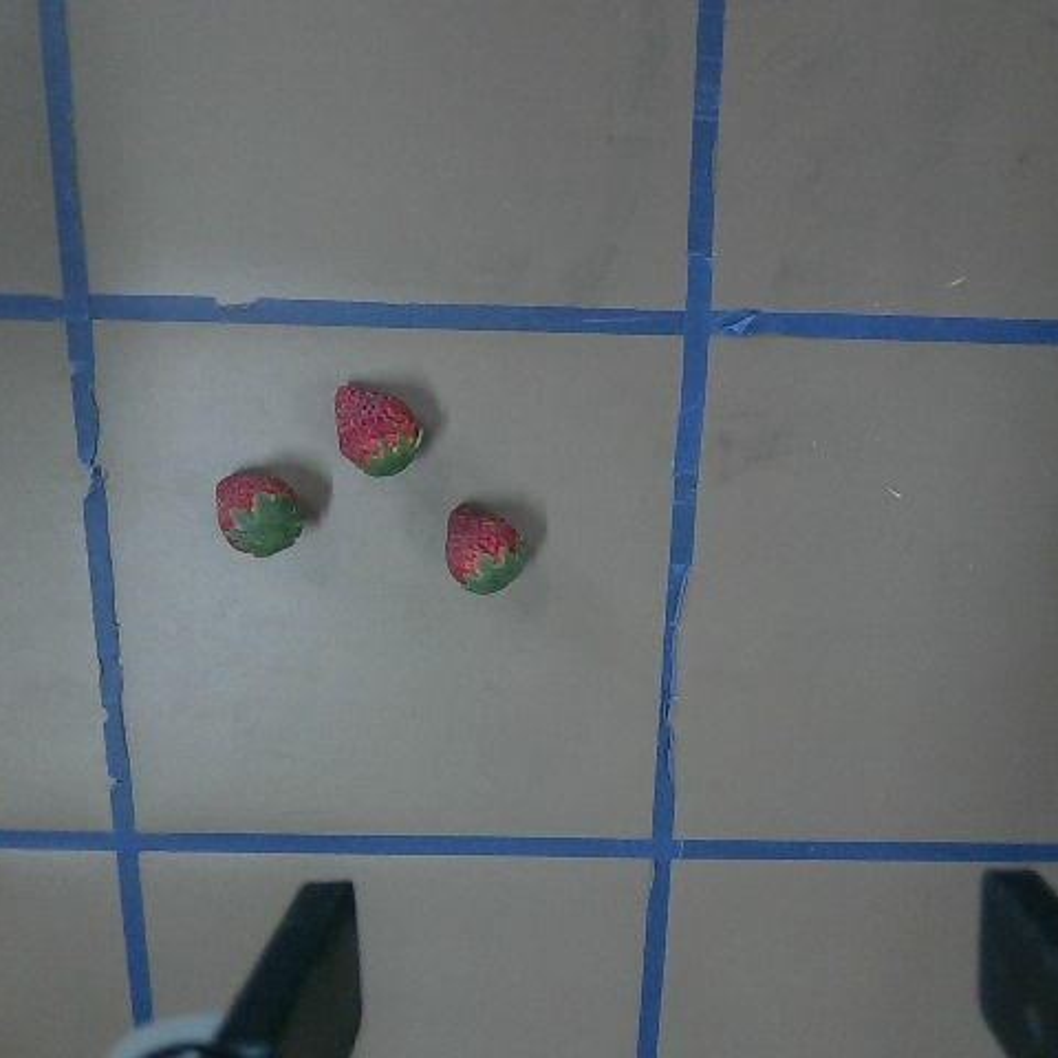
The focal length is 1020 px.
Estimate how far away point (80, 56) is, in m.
0.375
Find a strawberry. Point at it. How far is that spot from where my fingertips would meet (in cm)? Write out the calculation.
Where the fingertips would meet: pixel (663, 901), depth ~ 16.0 cm
Strawberry: pixel (378, 430), depth ~ 38.7 cm
Forward = object depth - fingertip depth = 38.7 - 16.0 = 22.7 cm
Right of the fingertips ~ -9.1 cm
Down from the fingertips ~ -9.7 cm
Straight-line distance = sqrt(forward**2 + right**2 + down**2) = sqrt(22.7**2 + (-9.1)**2 + (-9.7)**2) = 26.3 cm
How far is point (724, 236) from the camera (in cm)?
39.8
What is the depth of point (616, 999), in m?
0.489
